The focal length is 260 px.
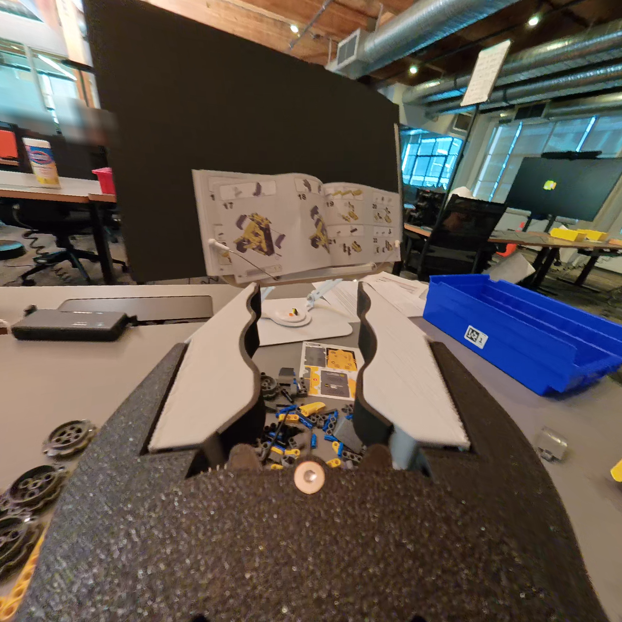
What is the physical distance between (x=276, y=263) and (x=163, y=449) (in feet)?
0.999

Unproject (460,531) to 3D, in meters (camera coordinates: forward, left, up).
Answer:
(0.045, -0.026, -0.038)

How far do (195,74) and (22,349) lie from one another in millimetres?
428

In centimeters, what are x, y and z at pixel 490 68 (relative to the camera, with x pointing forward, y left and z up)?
(179.6, -123.6, 166.7)

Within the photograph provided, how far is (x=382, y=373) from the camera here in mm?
80

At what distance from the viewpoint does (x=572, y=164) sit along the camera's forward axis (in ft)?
15.101

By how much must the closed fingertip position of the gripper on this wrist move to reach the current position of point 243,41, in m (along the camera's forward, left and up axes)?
(0.167, 0.082, 0.315)

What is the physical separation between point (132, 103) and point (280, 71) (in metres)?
0.191

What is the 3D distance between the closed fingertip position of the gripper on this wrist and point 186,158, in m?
0.263

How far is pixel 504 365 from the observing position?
0.468m

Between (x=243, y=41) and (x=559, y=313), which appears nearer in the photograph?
(x=243, y=41)

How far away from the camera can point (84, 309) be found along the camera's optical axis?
469mm

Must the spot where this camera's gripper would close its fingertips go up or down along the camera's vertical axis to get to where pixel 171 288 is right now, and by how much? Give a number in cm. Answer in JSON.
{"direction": "up", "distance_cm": 3.7}

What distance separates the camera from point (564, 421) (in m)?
0.382

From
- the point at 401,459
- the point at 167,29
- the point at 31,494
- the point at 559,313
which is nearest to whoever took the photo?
the point at 401,459

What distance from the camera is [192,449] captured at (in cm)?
6.1

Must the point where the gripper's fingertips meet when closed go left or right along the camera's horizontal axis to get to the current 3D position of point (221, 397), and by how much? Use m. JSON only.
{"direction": "left", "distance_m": 0.025}

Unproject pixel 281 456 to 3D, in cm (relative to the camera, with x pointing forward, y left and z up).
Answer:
(27.0, 3.0, -15.1)

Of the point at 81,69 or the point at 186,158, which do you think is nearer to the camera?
the point at 186,158

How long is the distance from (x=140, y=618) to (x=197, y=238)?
32.8cm

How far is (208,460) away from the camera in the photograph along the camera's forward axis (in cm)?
6.4

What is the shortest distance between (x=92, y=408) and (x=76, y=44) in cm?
691.2

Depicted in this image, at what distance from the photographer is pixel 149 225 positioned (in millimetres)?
290

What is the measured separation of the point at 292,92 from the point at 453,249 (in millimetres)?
2117

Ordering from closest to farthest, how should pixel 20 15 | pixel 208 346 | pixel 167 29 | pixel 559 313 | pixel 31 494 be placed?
pixel 208 346, pixel 31 494, pixel 167 29, pixel 559 313, pixel 20 15

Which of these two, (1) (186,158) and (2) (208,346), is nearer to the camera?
(2) (208,346)

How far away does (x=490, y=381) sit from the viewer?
443mm
